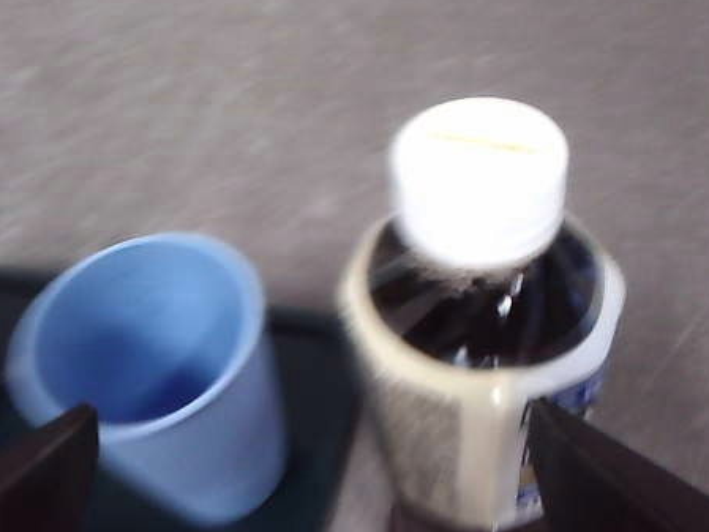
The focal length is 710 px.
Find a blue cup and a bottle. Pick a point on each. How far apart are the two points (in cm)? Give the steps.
Blue cup: pixel (147, 333), depth ≈ 28.7 cm
Bottle: pixel (480, 299), depth ≈ 13.8 cm
Gap across the image ≈ 10.2 cm
Depth gap = 28.7 − 13.8 = 14.9 cm
Distance = √(gap across the image² + depth gap²) = √(10.2² + 14.9²) = 18.1 cm
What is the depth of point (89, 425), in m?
0.12
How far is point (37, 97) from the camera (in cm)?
52.3
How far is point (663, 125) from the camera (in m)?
0.42
